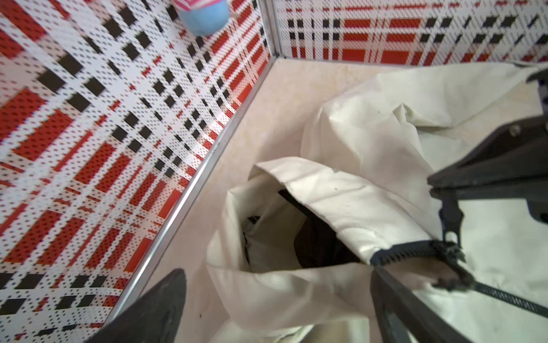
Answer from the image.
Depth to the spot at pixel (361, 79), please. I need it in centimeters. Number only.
50.4

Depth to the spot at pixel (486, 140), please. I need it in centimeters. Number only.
12.6

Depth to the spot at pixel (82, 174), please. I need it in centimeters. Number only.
29.7

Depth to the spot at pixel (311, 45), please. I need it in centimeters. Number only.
62.5

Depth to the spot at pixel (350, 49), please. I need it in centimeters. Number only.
58.5

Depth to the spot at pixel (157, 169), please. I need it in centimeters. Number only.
41.8

